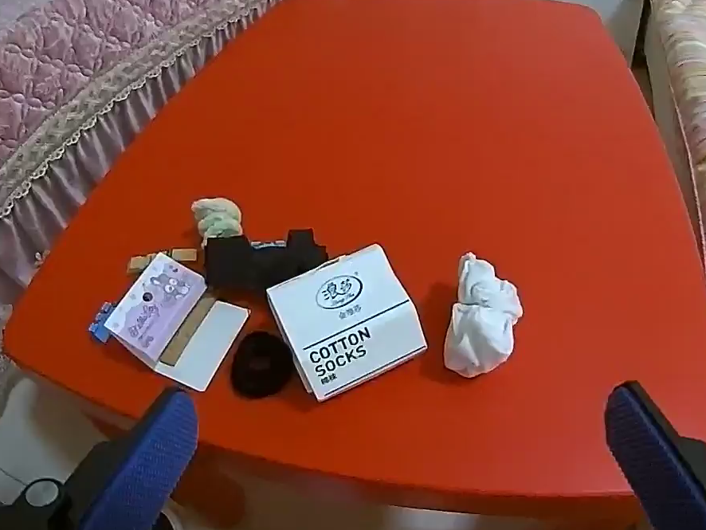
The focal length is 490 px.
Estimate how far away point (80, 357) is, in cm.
28.2
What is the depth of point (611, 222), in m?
0.349
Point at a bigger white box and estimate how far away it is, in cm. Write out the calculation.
Pixel: (347, 316)
Opposite edges: (289, 347), (407, 294)
Apparent size = √((407 − 289)² + (347 − 294)²) = 129 px
True size ≈ 6.6 cm
Depth = focal length × true size ÷ apparent size = 490 × 6.6 ÷ 129 = 25.1 cm
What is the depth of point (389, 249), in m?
0.339
